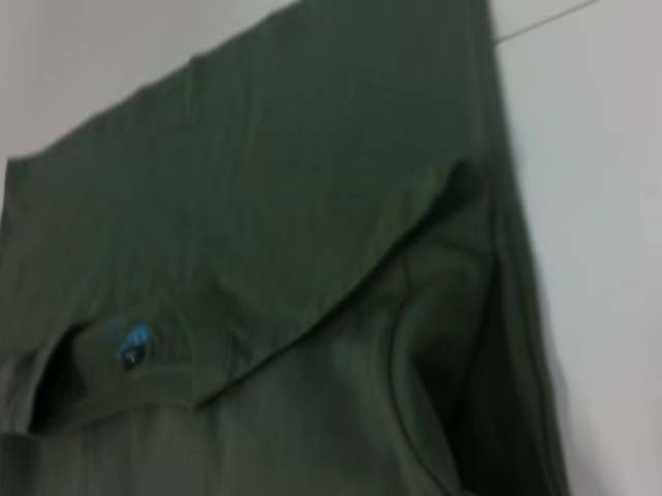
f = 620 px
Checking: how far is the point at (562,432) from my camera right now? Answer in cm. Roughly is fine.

Close to 25 centimetres.

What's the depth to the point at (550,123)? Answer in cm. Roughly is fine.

I'd say 30 centimetres.

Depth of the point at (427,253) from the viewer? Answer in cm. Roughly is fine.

The camera is 31 centimetres from the point at (427,253).

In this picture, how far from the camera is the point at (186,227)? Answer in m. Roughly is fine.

0.45 metres from the camera.

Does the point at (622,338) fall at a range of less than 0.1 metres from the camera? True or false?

false

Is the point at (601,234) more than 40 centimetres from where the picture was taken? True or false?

false

